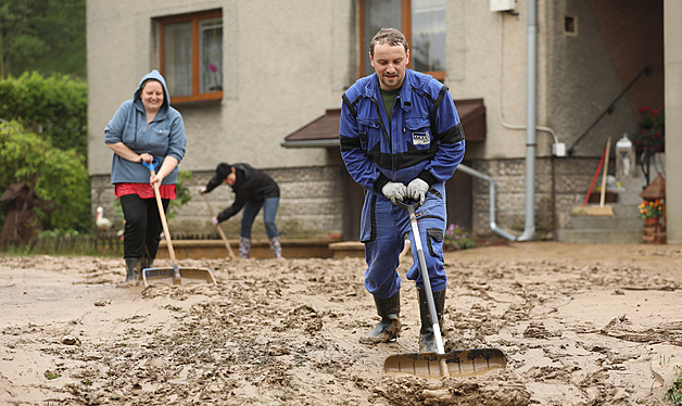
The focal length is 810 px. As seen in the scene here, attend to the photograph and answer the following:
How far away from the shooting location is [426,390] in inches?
138

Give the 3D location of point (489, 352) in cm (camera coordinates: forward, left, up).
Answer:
(369, -68, -68)

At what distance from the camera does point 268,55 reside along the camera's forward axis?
1340cm

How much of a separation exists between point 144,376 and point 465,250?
26.0 ft

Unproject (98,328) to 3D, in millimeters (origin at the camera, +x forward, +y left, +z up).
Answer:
(5031, 1508, -779)

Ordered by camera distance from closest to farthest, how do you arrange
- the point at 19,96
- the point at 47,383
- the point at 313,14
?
the point at 47,383, the point at 313,14, the point at 19,96

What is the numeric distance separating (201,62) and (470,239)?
5825mm

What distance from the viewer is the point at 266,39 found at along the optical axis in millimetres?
13422

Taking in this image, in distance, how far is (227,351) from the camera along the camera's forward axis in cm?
441

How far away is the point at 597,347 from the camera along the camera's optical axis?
169 inches

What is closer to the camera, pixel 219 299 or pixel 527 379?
pixel 527 379

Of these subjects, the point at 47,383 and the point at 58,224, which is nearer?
the point at 47,383

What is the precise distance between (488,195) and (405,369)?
8.57m

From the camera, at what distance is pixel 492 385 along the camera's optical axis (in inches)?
139

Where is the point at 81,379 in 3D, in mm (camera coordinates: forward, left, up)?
(3779, 1209, -824)

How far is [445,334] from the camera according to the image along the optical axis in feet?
14.7

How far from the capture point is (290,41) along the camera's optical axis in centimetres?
1323

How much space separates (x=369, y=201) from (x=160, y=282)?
2.88m

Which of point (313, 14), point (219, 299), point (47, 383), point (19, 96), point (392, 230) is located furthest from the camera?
point (19, 96)

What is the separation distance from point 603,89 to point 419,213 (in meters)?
8.80

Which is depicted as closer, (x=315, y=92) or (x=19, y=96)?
(x=315, y=92)

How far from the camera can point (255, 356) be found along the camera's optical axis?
427 cm

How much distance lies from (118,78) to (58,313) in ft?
32.9
